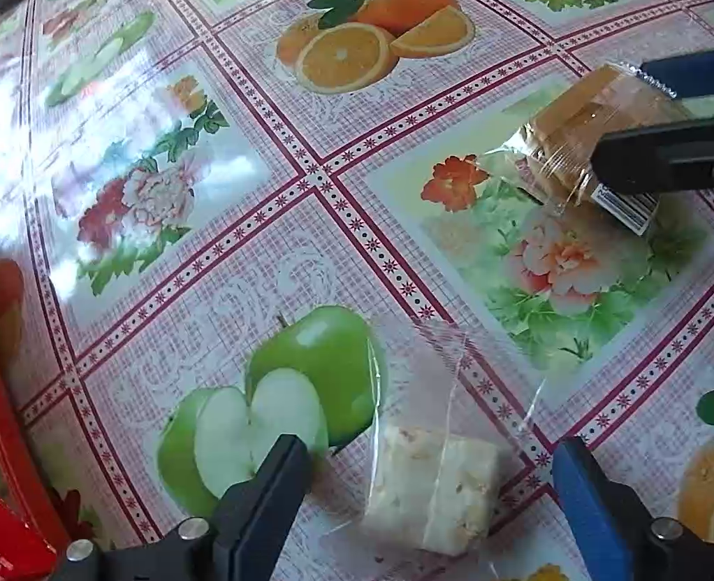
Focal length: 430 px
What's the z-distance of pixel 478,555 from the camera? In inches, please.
4.1
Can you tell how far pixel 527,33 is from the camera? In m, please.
0.162
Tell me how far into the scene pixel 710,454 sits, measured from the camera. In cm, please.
9.6
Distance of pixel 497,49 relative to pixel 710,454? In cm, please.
18.1
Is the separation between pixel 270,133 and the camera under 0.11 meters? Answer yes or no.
No
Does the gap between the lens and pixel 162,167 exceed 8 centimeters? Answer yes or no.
Yes
